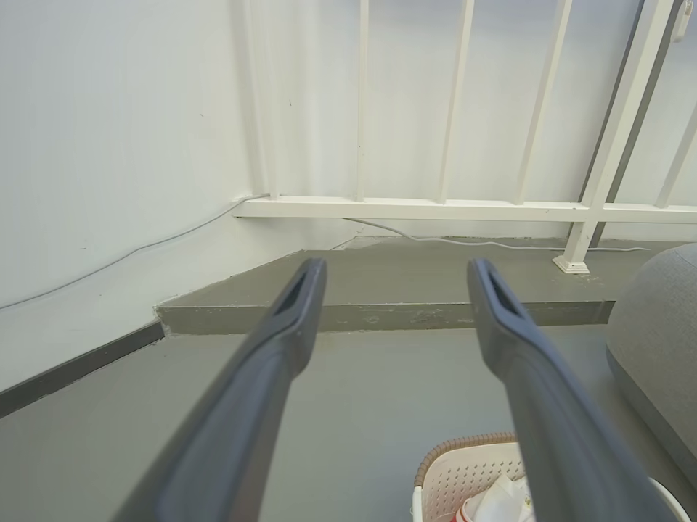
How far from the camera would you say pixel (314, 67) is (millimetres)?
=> I'd estimate 768 millimetres.
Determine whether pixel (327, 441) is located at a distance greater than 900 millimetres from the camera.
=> No.
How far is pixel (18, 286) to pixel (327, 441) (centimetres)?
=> Best guess: 52.7 centimetres.
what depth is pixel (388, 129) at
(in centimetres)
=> Somewhere near 91.4 centimetres.
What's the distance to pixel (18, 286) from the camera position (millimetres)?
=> I'd say 563 millimetres.
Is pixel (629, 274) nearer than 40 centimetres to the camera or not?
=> No.
